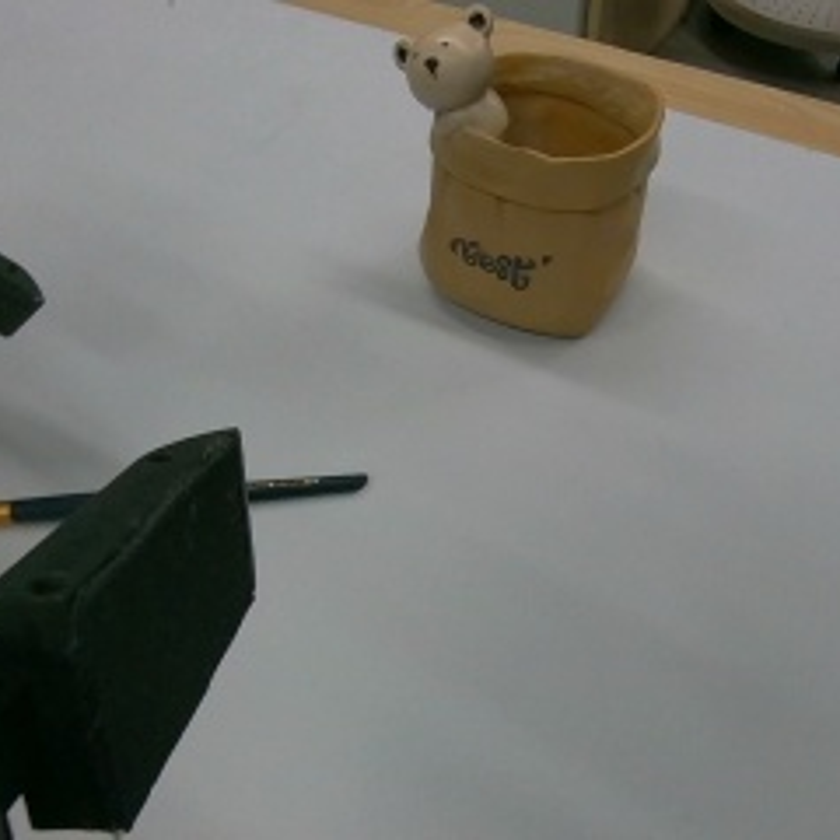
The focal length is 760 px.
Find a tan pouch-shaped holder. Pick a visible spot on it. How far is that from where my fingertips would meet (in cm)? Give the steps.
Where the fingertips would meet: at (552, 463), depth ≈ 11.2 cm
Tan pouch-shaped holder: at (544, 190), depth ≈ 23.9 cm
Forward = object depth - fingertip depth = 23.9 - 11.2 = 12.7 cm
Right of the fingertips ≈ 0.8 cm
Down from the fingertips ≈ -7.8 cm
Distance = √(forward² + right² + down²) = √(12.7² + 0.8² + (-7.8)²) = 14.9 cm
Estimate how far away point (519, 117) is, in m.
0.284
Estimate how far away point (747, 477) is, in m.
0.247
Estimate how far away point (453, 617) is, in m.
0.215
